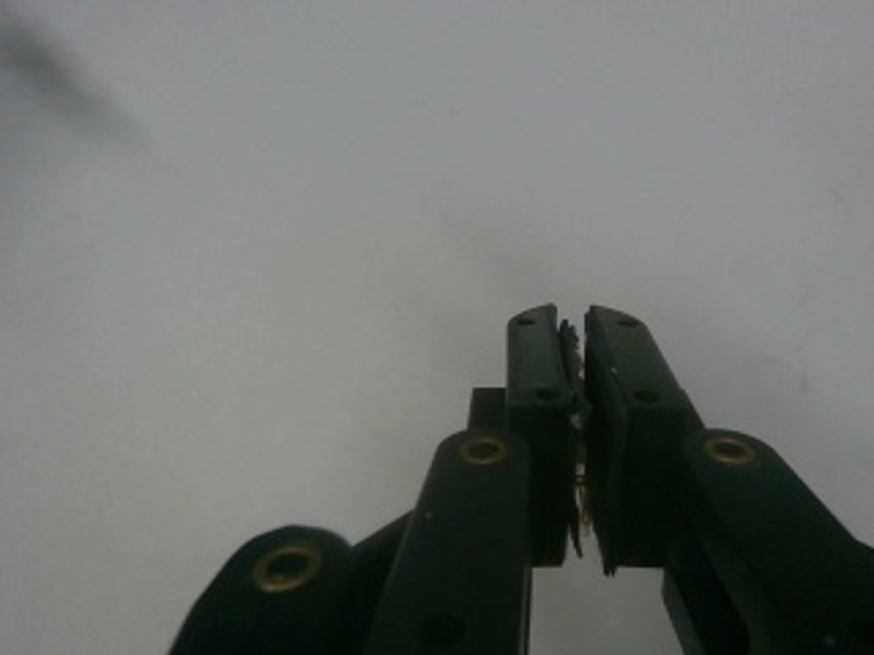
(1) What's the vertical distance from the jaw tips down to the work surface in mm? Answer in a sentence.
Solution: The drop is 55 mm.
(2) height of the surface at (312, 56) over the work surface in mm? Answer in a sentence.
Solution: Its height is 0 mm.
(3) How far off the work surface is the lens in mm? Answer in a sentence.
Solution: It's 157 mm up.
